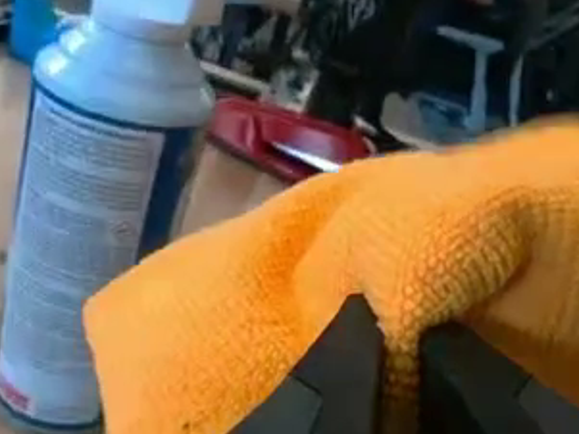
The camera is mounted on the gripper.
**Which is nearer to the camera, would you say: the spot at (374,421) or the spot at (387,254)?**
the spot at (374,421)

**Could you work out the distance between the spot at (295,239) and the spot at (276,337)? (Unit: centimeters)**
1.8 cm

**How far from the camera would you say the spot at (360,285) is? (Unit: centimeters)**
9.6 cm

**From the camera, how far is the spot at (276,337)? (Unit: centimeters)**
10.4 cm

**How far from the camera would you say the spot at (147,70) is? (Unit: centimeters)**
21.9 cm

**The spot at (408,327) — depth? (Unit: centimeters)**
8.8 cm

